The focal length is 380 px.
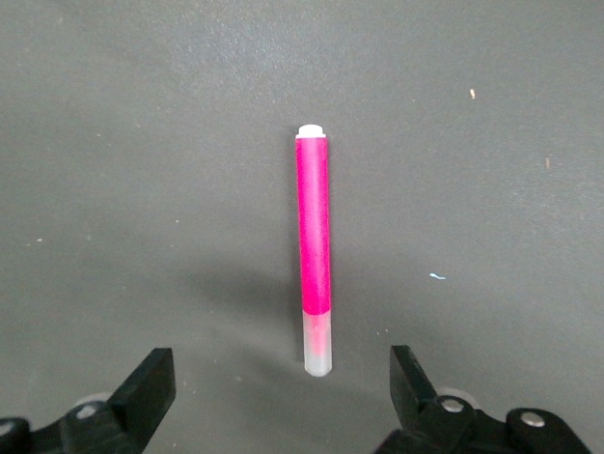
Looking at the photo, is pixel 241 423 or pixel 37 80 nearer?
pixel 37 80

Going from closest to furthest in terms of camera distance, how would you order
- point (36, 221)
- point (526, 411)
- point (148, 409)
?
point (526, 411) → point (148, 409) → point (36, 221)

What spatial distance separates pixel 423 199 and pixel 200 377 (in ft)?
0.533

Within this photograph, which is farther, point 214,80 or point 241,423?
point 241,423

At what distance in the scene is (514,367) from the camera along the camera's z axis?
21.0cm

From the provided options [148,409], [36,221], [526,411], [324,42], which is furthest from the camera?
[36,221]

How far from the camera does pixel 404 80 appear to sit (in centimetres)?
18.8

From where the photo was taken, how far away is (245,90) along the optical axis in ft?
0.629

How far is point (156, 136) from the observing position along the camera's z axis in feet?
0.647

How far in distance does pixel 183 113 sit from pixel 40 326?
0.493ft

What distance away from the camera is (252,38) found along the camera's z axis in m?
0.187

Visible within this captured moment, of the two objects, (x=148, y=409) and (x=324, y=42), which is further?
(x=324, y=42)

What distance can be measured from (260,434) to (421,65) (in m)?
0.226

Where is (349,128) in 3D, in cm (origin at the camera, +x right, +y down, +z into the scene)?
(2.5, -5.0, 19.3)

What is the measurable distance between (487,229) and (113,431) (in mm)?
187

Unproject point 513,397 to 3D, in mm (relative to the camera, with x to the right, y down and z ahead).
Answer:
(123, 99, 213)

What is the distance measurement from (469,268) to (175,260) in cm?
16.2

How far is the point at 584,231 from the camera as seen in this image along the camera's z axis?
0.196 meters

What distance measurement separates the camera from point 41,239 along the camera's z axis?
209mm

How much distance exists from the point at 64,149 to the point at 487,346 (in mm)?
257

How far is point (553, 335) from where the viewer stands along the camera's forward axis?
0.206 metres

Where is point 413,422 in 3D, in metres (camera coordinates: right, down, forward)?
(0.033, 0.059, 0.111)

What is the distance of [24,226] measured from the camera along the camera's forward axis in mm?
208
